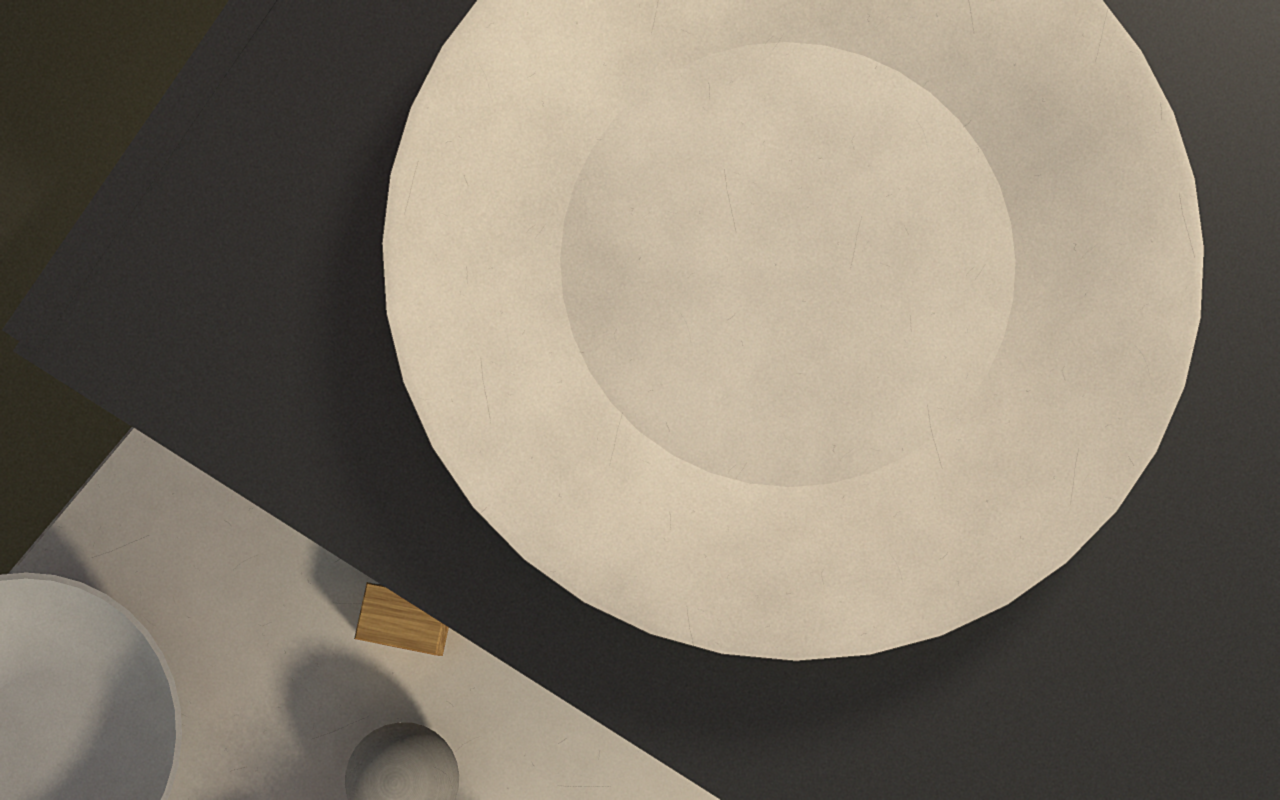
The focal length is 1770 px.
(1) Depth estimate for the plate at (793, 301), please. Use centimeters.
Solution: Approx. 53.0 cm.
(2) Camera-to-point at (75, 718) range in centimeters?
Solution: Approx. 91.7 cm.
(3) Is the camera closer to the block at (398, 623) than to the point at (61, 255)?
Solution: No.
